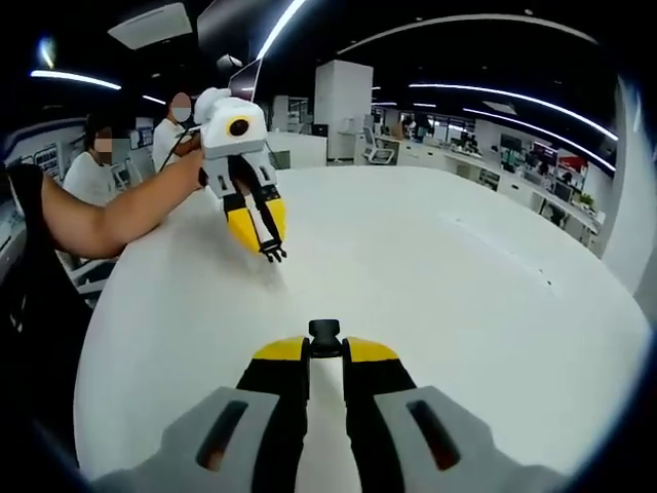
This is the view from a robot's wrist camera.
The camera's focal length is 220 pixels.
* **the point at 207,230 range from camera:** 302 millimeters
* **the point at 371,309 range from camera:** 187 millimeters
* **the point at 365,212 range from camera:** 376 millimeters
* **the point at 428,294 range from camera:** 203 millimeters
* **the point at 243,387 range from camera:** 61 millimeters
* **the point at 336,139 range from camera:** 4210 millimeters
